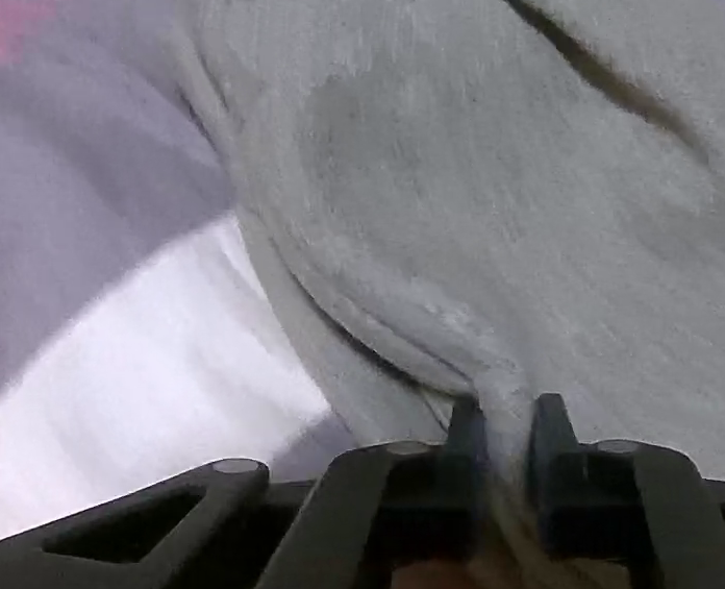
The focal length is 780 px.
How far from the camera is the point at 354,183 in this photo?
16.3 cm

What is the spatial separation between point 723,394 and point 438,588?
0.273ft

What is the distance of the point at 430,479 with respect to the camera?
0.343 ft

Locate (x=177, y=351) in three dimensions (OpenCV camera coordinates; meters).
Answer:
(-0.040, 0.013, 0.166)

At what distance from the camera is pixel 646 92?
0.181 m

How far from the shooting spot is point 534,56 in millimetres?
181

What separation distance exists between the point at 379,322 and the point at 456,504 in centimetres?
5.9

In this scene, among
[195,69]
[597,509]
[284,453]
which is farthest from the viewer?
[195,69]

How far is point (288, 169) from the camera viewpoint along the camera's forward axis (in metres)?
0.160

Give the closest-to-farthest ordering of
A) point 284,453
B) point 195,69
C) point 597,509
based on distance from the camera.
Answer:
1. point 597,509
2. point 284,453
3. point 195,69

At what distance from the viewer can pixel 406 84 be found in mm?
169

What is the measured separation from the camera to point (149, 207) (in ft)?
0.588

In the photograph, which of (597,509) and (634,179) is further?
(634,179)

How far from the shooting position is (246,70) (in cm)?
17.1

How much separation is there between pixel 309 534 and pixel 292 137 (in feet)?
0.321

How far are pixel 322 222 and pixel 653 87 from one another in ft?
0.301

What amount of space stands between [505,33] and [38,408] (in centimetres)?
13.8

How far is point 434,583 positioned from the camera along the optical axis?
143mm

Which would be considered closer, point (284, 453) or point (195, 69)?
point (284, 453)

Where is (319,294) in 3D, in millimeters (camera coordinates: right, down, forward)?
(-9, 0, 158)

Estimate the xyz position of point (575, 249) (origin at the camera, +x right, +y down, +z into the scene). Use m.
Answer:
(0.049, -0.010, 0.174)

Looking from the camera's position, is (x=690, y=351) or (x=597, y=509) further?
(x=690, y=351)
